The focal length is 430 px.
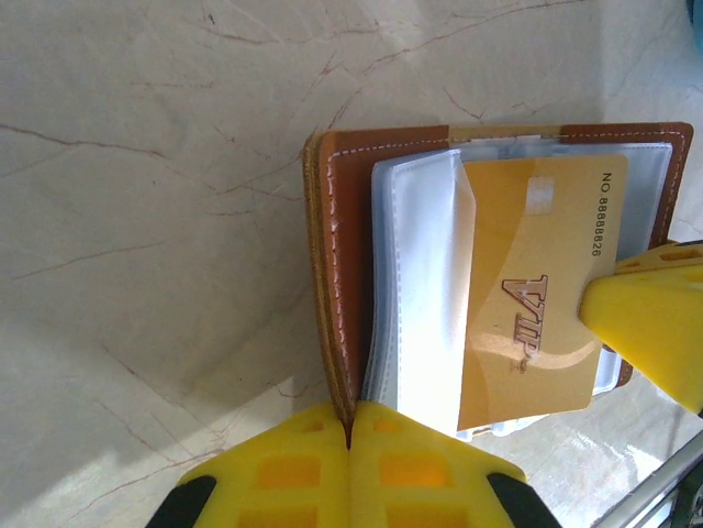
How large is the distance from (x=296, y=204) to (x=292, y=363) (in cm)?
3.9

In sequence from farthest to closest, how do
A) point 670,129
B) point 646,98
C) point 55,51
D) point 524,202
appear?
point 646,98, point 670,129, point 524,202, point 55,51

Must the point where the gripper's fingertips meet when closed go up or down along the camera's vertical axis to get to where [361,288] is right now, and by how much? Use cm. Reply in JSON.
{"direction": "up", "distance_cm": 3.1}

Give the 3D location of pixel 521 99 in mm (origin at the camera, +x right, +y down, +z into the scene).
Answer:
(52, -49, 127)

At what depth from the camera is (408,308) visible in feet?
0.301

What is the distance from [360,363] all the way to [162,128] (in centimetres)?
5.9

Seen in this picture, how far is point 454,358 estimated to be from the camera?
11.5 cm

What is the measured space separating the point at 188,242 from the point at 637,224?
14.4 centimetres

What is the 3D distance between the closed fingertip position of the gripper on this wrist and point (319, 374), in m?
0.021

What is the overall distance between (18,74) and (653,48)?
0.194 m

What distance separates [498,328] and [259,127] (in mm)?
87

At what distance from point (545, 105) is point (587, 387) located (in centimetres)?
9.3

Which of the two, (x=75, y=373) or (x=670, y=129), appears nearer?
(x=75, y=373)

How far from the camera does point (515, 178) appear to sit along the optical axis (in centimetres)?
11.5

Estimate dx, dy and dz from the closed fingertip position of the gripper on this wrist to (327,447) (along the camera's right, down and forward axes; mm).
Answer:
(-4, -5, -22)

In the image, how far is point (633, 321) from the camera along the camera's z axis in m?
0.120

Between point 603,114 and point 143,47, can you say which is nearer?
point 143,47

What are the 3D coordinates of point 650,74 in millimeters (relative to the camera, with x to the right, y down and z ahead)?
(116, -72, 161)

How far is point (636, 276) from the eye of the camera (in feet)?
0.412

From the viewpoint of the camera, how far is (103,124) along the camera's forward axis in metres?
0.073

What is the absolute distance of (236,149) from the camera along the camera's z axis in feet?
0.282

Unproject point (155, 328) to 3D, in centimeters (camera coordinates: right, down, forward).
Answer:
(-3.8, 1.3, 8.6)

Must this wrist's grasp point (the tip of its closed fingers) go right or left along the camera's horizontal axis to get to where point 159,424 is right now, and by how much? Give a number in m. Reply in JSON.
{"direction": "left", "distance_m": 0.040}

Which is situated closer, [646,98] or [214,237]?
[214,237]

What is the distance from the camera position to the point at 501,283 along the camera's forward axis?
0.123 metres

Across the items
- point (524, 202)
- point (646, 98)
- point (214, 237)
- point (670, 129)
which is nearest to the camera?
point (214, 237)

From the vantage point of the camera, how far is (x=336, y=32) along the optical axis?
9.1cm
